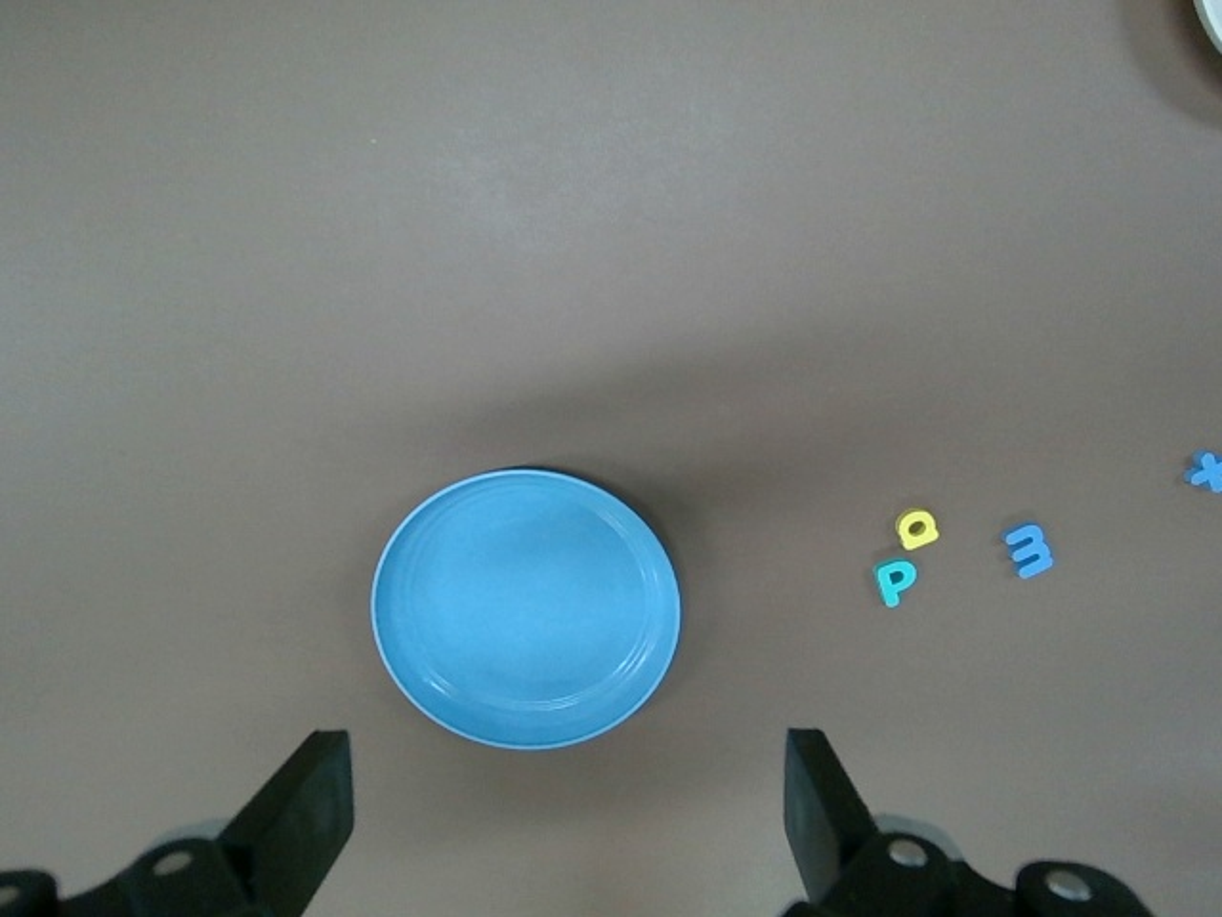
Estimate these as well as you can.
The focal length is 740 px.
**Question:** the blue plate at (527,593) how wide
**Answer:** 7.7 inches

